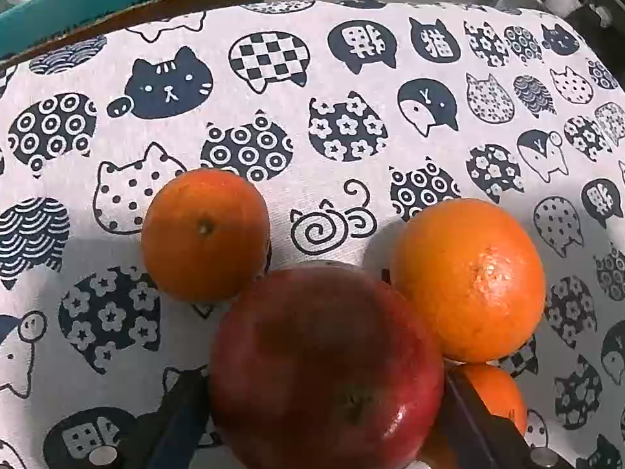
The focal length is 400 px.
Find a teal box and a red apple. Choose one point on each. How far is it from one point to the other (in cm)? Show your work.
Teal box: at (83, 6), depth ≈ 21.4 cm
Red apple: at (323, 378), depth ≈ 8.7 cm
Gap in the image plane ≈ 29.4 cm
Depth gap = 21.4 - 8.7 = 12.7 cm
Straight-line distance = √(gap in the image plane² + depth gap²) = √(29.4² + 12.7²) = 32.0 cm
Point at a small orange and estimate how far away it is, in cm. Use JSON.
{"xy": [501, 395], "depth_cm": 12.3}
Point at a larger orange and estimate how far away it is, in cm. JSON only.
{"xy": [470, 279], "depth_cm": 11.6}
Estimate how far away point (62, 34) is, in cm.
22.3
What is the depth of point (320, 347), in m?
0.09
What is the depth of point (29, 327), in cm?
11.9
